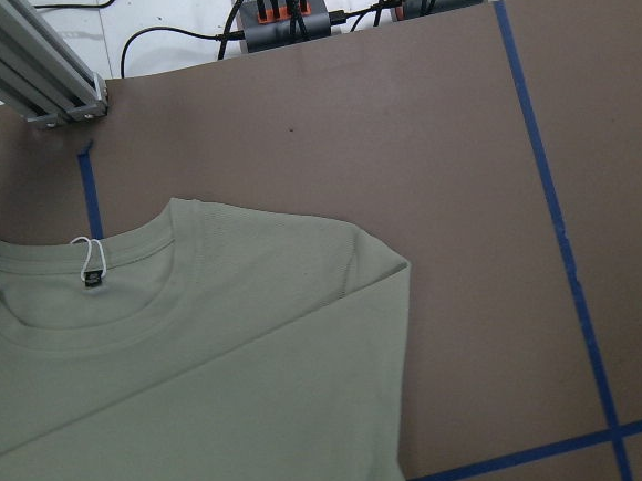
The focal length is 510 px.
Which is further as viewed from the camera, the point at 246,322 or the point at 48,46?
the point at 246,322

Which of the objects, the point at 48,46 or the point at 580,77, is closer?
the point at 48,46

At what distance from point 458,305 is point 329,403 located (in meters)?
0.14

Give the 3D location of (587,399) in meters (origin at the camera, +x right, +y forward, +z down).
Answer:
(0.229, 0.444, 0.137)

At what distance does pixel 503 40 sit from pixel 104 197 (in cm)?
39.2

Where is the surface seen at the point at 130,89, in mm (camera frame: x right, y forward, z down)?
(-172, 458, -137)

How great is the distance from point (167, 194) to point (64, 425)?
0.695 ft

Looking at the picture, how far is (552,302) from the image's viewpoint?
0.45 meters

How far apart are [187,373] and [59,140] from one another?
0.23 metres

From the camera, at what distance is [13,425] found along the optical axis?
0.42 m

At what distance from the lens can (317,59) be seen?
47.0 cm

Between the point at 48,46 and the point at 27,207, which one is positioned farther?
the point at 27,207

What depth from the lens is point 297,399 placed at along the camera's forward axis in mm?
434

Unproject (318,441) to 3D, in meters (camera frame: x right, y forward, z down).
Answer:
(-0.002, 0.431, 0.169)

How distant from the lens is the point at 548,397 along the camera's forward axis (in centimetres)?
44.3

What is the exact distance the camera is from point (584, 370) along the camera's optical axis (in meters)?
0.45

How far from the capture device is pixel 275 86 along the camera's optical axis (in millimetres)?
465

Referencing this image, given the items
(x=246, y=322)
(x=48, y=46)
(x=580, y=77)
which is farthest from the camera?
(x=580, y=77)

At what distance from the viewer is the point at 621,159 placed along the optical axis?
47.0 cm

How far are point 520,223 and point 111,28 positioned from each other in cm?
48.5

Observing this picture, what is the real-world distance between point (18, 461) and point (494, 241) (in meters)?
0.44

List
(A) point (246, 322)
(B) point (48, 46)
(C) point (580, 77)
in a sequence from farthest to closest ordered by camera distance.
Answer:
1. (C) point (580, 77)
2. (A) point (246, 322)
3. (B) point (48, 46)

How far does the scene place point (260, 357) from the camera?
1.432ft
